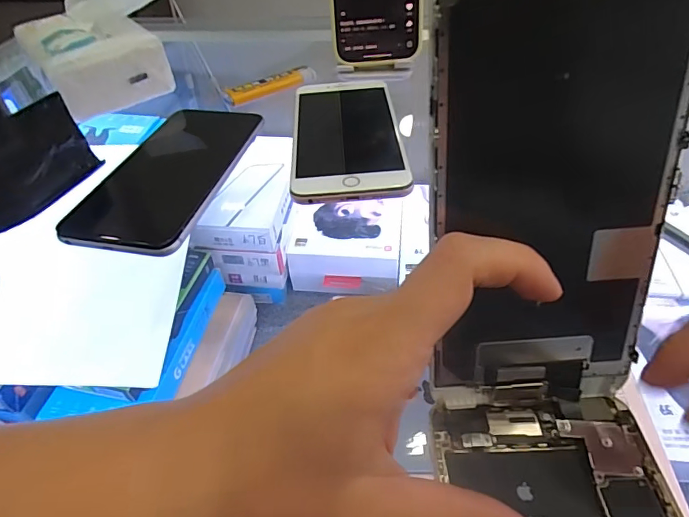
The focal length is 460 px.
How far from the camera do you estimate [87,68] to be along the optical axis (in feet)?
1.17

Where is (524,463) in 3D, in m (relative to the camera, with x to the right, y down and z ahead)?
(0.065, 0.074, 0.165)

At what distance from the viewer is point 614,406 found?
0.17 m

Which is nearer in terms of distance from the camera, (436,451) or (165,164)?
(436,451)

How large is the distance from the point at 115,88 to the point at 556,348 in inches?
14.87

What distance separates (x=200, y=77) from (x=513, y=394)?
682 millimetres

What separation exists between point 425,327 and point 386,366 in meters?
0.01

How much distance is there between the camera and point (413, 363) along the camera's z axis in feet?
0.42

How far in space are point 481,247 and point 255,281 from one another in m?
0.45

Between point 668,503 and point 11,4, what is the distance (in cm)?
227.5

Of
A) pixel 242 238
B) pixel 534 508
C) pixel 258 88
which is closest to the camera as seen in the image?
pixel 534 508

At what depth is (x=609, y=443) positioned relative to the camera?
165 millimetres

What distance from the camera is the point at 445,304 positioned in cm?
12.9

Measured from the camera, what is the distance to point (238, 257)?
0.53 metres

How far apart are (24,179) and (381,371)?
0.863 feet

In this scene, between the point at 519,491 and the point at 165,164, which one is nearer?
the point at 519,491

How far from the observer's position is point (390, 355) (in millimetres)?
126

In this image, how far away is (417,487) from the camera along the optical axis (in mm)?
137

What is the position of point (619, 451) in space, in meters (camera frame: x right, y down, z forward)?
(0.099, 0.069, 0.164)

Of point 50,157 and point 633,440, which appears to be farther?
point 50,157

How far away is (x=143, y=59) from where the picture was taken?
379mm

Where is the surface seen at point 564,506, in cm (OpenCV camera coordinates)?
(7.4, 8.3, 15.2)

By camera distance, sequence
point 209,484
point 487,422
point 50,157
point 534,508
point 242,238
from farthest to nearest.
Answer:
point 242,238 > point 50,157 > point 487,422 > point 534,508 > point 209,484
